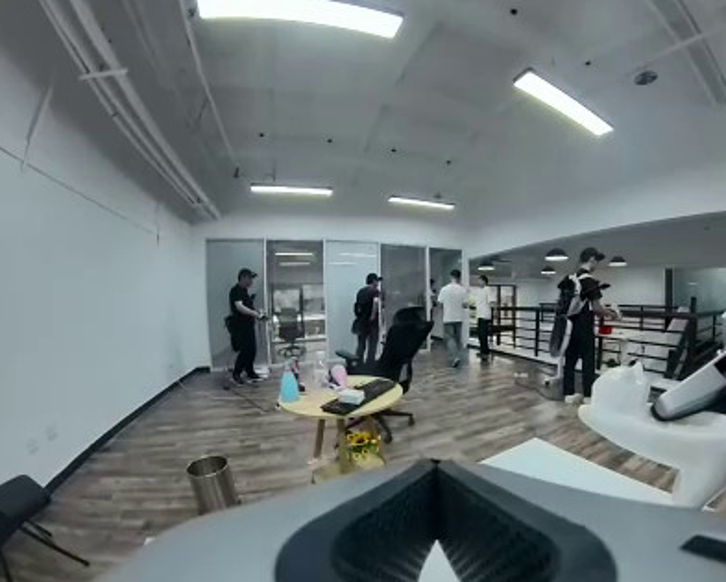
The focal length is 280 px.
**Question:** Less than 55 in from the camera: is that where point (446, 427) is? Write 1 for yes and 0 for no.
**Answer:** 0

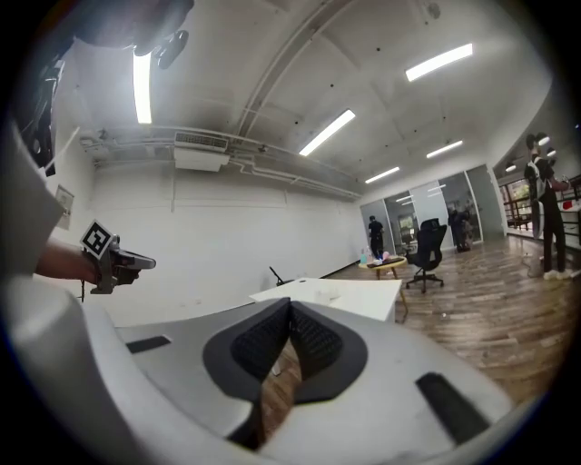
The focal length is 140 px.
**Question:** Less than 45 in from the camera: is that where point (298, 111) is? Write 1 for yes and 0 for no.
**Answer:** 0

